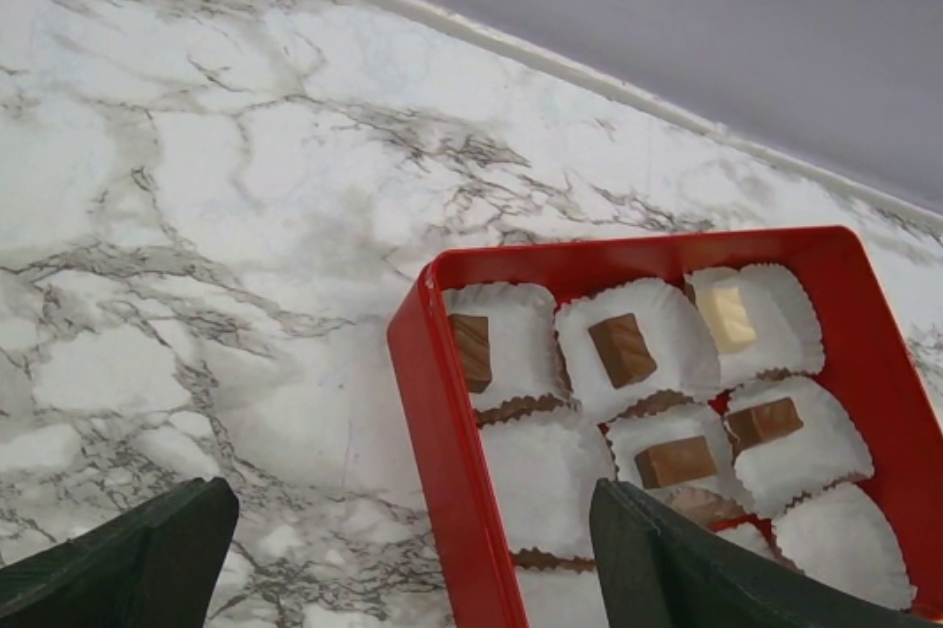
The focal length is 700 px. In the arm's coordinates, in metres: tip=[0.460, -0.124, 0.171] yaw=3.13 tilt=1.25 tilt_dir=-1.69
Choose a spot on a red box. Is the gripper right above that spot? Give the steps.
Red box: pixel (917, 489)
Spot straight below the gripper: (299, 580)
Gap right in the image: about 0.302 m
Gap up in the image: about 0.053 m
Image right, in the arm's axes = (cos(yaw), sin(yaw)) = (cos(3.13), sin(3.13)) = (-1.000, 0.012)
Image up, in the arm's axes = (-sin(yaw), cos(yaw)) = (-0.012, -1.000)
Move = gap right * image right + gap up * image up = 0.302 * (-1.000, 0.012) + 0.053 * (-0.012, -1.000) = (-0.303, -0.049) m
New position = tip + move = (0.460, -0.124) + (-0.303, -0.049) = (0.157, -0.173) m
Distance to move = sqrt((-0.303)^2 + (-0.049)^2) = 0.307 m
Lined up (within 0.02 m)? 0.307 >= 0.02, so no
